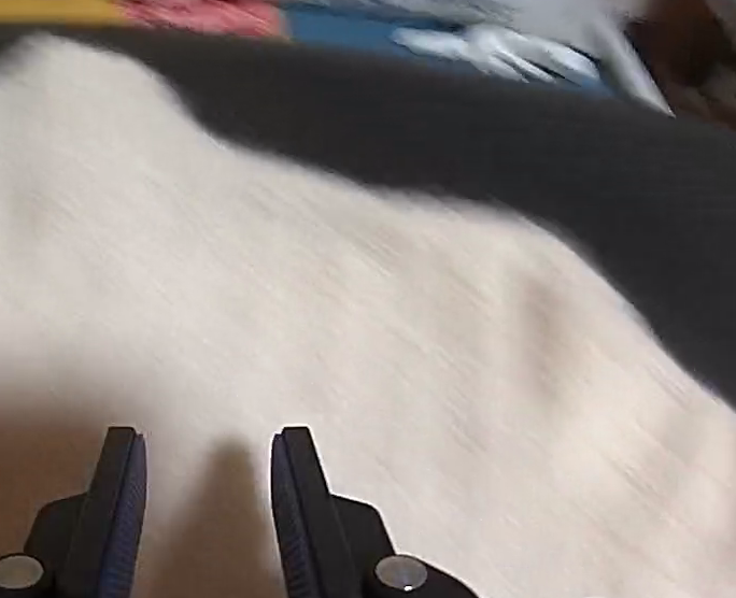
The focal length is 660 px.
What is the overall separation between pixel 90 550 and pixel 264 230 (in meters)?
0.12

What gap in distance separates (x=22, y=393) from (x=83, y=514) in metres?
0.08

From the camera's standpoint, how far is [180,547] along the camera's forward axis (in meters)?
0.14

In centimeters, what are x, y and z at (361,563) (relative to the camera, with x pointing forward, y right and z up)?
(8.6, 0.0, -3.6)

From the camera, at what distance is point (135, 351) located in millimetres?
162

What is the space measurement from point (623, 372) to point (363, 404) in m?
0.08

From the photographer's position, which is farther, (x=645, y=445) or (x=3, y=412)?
(x=645, y=445)

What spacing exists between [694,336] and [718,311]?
0.02 metres

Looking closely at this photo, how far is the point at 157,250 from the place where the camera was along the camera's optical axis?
0.18 m

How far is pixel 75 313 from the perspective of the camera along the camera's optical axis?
16.3 centimetres

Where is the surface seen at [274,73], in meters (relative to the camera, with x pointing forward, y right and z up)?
(0.251, -0.035, 0.089)

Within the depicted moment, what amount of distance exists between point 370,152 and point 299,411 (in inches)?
4.31

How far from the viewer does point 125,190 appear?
183 mm

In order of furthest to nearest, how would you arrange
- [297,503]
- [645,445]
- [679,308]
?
[679,308]
[645,445]
[297,503]

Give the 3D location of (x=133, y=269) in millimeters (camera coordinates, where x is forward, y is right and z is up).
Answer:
(173, -64, 8)

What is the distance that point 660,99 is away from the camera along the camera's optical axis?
2.334 ft

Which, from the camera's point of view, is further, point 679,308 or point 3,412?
point 679,308

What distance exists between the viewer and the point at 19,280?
16.4cm

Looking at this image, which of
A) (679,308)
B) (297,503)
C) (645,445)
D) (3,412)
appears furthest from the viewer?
(679,308)

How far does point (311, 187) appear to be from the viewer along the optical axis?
0.659ft

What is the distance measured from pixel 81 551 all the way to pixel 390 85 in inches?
8.89

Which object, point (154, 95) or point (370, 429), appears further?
point (154, 95)

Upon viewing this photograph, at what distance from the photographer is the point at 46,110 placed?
0.19 metres
